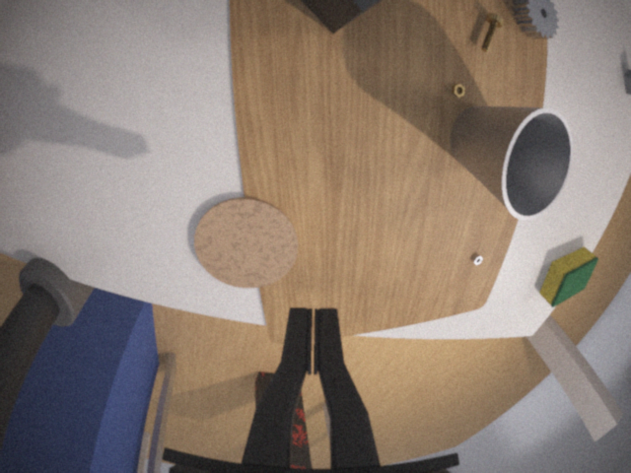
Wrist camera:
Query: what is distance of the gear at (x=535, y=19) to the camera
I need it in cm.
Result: 13.0cm.
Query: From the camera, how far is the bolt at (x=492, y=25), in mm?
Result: 145mm.
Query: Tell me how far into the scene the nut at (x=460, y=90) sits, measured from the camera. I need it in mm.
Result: 180mm.
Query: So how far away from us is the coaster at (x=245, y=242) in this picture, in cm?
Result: 22.3cm.
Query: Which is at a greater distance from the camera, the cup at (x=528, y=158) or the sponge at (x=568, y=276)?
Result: The sponge.
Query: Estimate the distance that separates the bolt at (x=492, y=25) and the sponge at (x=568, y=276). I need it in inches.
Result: 13.6in.
